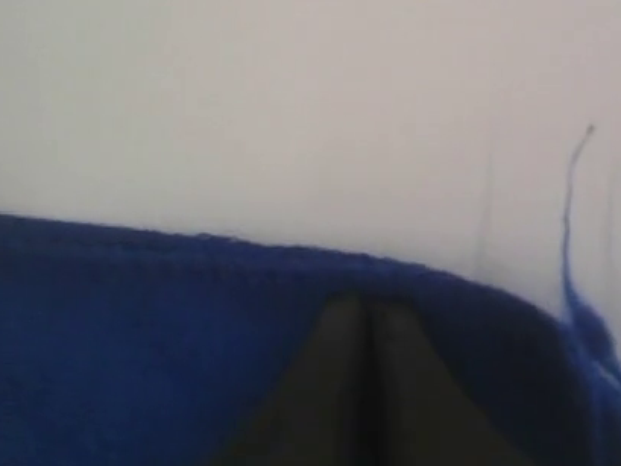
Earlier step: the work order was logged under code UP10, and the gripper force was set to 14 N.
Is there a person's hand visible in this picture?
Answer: No, there is no hand in view.
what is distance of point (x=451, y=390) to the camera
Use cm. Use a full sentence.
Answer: Point (x=451, y=390) is at a depth of 8.9 centimetres.
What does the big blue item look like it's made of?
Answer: It looks like it is made of fabric.
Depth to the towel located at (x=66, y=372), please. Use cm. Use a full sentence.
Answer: Relative to the camera, the towel located at (x=66, y=372) sits at a depth of 13.6 centimetres.
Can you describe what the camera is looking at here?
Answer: A dark blue piece of cloth fills the lower part of the view, lying against a plain pale surface. Dark gripper fingers reach in from the bottom, and a thin blue strand sticks up at the right. The picture is rather blurry and dim.
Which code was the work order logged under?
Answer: Code UP10
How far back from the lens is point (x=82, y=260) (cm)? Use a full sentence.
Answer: Seen from the camera, point (x=82, y=260) lies at a depth of 13.9 centimetres.
